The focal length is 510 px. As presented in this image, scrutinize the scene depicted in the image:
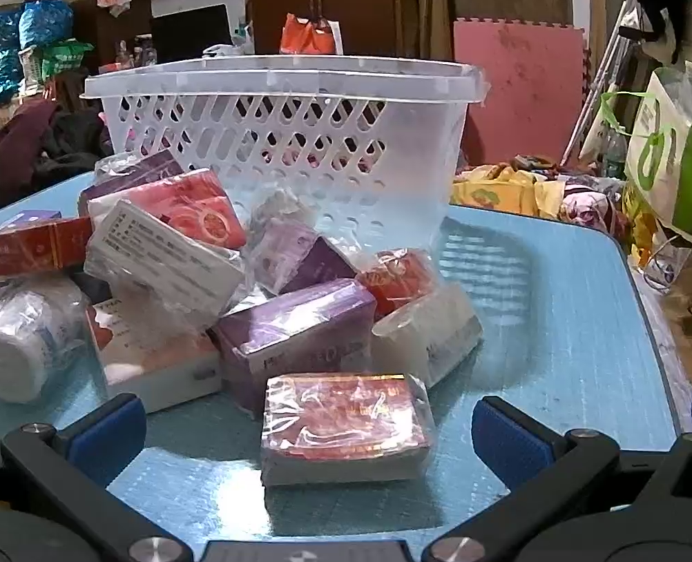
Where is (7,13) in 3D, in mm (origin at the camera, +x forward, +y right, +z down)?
(2588, -2261, -1825)

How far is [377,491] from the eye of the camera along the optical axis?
182 mm

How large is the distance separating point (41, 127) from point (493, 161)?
229.5cm

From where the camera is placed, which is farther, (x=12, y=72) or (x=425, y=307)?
(x=12, y=72)

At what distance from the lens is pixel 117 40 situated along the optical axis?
2.92m

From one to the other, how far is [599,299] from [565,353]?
75 millimetres

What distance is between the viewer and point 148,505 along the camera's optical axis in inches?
6.67

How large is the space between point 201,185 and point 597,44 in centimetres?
283.6

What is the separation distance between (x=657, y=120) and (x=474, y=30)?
195.9 centimetres

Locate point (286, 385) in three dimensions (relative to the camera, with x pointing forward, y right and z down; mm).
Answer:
(194, -22, 40)

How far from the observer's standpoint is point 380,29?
2298 millimetres

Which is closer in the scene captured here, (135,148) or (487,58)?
(135,148)

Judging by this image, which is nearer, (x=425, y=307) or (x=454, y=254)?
(x=425, y=307)

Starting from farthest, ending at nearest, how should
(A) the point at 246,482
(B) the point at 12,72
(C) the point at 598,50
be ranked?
(B) the point at 12,72 > (C) the point at 598,50 > (A) the point at 246,482

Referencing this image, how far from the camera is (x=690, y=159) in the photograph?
768 millimetres

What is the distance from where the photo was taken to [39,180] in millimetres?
1111

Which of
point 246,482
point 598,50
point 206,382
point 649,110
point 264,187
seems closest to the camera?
point 246,482

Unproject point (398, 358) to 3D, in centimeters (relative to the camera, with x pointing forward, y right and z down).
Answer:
(21.4, 2.2, 3.2)

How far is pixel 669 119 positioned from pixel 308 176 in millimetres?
842

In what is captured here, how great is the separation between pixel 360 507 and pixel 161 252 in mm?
132

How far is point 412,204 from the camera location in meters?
0.32

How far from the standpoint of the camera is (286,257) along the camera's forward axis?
0.814ft

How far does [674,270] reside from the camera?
903 mm
